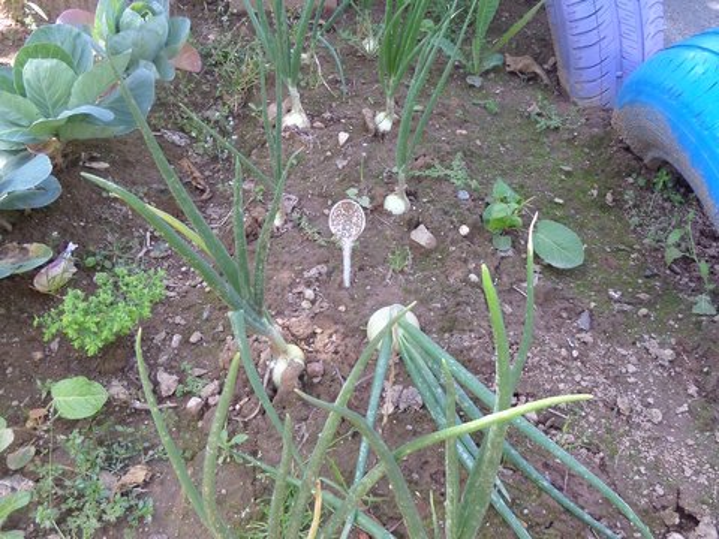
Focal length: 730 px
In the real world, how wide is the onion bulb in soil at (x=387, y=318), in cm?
~6.0cm
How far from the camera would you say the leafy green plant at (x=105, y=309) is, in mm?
~924mm
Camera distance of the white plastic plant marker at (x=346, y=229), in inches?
~37.3in
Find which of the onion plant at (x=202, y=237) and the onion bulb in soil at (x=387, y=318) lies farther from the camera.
The onion bulb in soil
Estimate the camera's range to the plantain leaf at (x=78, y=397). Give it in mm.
~879mm
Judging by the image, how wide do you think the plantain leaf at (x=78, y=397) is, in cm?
~5.0cm
